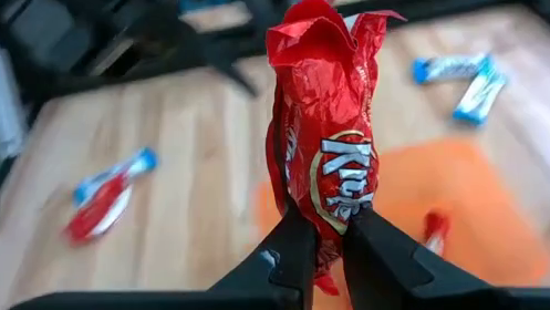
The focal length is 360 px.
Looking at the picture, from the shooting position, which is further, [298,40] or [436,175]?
[436,175]

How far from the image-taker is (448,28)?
0.501 metres

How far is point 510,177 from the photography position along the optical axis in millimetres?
326

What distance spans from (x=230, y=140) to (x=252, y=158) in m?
0.044

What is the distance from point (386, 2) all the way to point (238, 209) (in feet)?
1.309

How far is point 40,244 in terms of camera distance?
379 mm

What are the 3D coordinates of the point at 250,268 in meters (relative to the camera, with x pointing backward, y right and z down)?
(-0.065, -0.004, 0.020)

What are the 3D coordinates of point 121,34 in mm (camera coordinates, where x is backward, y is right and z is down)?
(-218, -90, -71)

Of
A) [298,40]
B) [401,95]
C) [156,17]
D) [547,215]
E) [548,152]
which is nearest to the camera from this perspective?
[298,40]

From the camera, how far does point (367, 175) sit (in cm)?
9.2

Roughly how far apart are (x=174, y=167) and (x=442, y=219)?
0.939 ft

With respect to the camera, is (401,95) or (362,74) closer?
(362,74)

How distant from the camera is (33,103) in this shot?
1.800 feet

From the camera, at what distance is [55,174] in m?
0.446

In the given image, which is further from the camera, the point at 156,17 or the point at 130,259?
the point at 130,259

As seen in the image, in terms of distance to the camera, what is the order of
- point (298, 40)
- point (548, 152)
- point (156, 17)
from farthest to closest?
point (548, 152) → point (156, 17) → point (298, 40)

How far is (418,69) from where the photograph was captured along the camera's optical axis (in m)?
0.437

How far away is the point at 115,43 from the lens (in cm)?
22.4

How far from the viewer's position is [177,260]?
338 millimetres

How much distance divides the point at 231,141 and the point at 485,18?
0.409m

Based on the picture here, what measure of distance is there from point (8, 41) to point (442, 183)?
555 mm

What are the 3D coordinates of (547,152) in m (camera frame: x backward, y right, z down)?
(-0.336, 0.271, -0.003)

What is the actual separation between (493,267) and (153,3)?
0.305 metres
